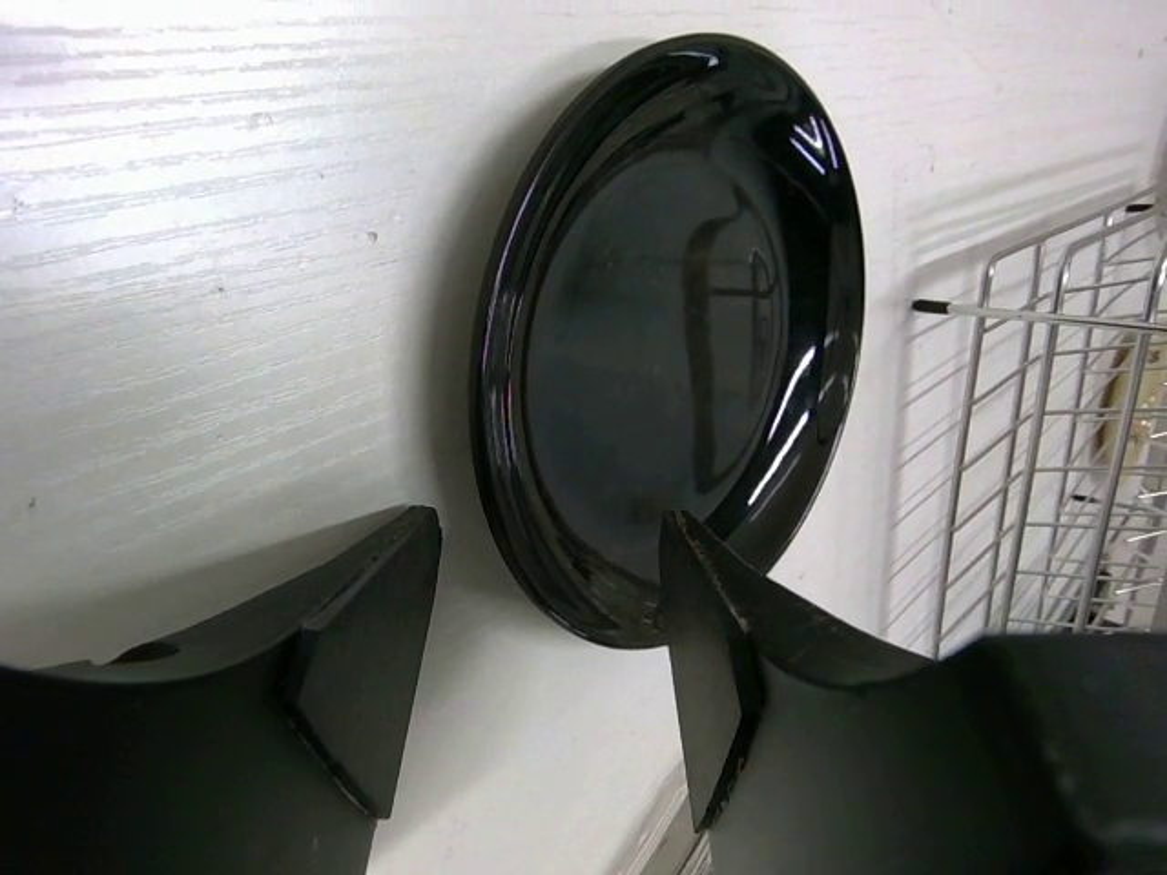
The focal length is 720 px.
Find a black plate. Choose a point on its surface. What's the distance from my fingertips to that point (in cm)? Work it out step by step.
Where the fingertips would meet: at (544, 525), depth ≈ 14.9 cm
Black plate: at (670, 310), depth ≈ 17.8 cm
Forward = object depth - fingertip depth = 17.8 - 14.9 = 2.9 cm
Right of the fingertips ≈ 3.0 cm
Down from the fingertips ≈ -5.0 cm
Total distance = √(forward² + right² + down²) = √(2.9² + 3.0² + (-5.0)²) = 6.5 cm
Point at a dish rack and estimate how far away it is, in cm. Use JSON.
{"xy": [1084, 347], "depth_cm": 50.4}
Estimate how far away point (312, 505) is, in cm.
13.5
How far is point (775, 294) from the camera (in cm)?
20.5
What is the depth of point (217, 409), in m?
0.12
